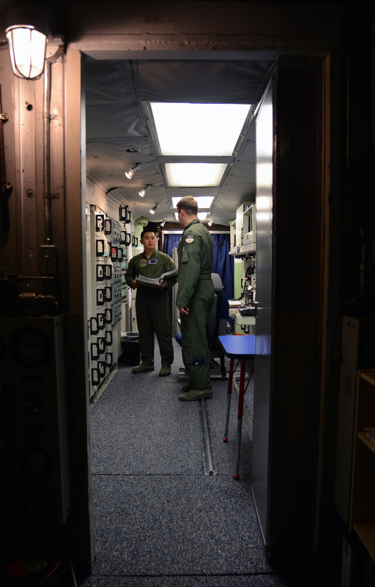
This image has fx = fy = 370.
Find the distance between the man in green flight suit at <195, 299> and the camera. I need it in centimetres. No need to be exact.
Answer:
about 296 centimetres
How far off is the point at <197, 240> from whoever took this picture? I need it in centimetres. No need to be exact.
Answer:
about 295 centimetres
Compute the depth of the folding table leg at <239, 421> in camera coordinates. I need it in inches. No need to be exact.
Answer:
about 83 inches
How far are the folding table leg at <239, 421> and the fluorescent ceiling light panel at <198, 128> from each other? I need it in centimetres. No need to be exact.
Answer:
about 187 centimetres
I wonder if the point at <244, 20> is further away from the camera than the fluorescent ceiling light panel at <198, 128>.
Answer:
no
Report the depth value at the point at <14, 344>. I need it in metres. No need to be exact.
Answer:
about 1.43 metres
